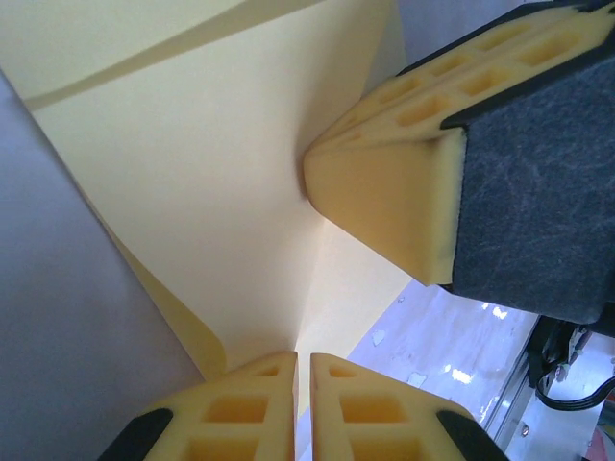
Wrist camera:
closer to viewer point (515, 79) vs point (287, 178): point (515, 79)
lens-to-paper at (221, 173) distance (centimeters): 8.0
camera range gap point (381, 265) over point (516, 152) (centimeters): 6.5
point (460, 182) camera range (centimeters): 6.5
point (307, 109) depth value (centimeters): 9.2
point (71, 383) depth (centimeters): 6.7
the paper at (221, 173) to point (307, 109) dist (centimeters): 2.9
